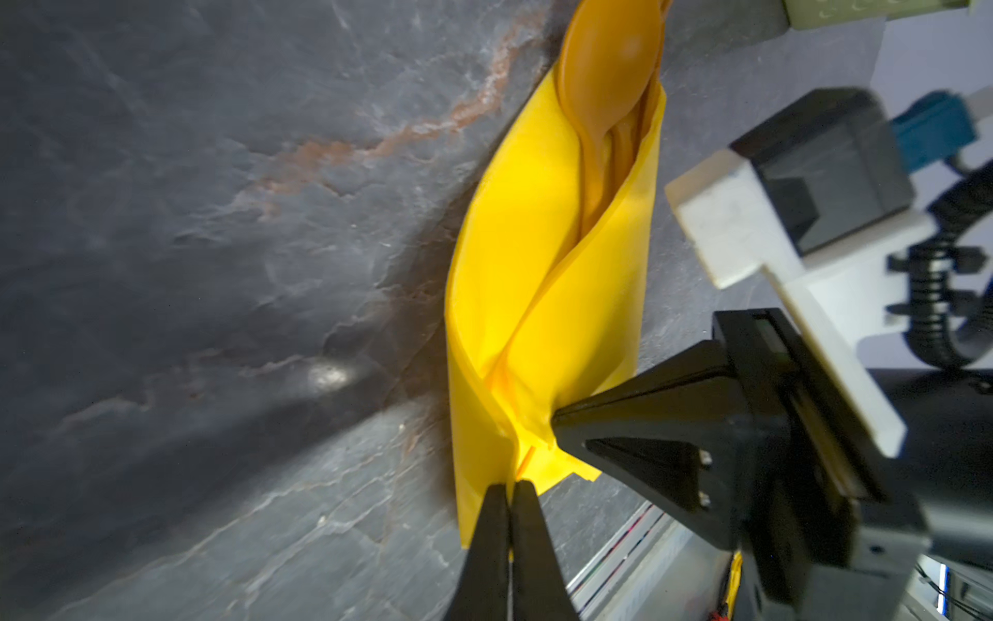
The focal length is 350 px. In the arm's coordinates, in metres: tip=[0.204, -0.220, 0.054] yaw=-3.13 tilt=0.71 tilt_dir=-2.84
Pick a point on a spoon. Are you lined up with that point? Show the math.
Spoon: pixel (615, 31)
Going straight down, the gripper lands at: (423, 430)
Error right in the picture ≈ 0.071 m
Error up in the picture ≈ 0.127 m
Picture right, in the arm's axes = (cos(yaw), sin(yaw)) = (cos(-3.13), sin(-3.13)) = (-1.000, -0.012)
Picture up, in the arm's axes = (-sin(yaw), cos(yaw)) = (0.012, -1.000)
Move = error right × picture right + error up × picture up = 0.071 × (-1.000, -0.012) + 0.127 × (0.012, -1.000) = (-0.069, -0.128) m
New position = tip + move = (0.204, -0.220) + (-0.069, -0.128) = (0.135, -0.348) m
Distance to move = √((-0.069)² + (-0.128)²) = 0.145 m
Lined up (within 0.02 m)? 0.145 ≥ 0.02, so no
